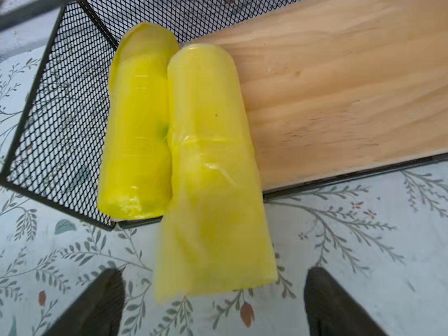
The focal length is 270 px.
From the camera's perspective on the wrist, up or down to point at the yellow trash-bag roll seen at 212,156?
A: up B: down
A
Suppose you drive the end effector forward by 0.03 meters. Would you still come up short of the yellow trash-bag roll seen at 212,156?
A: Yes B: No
A
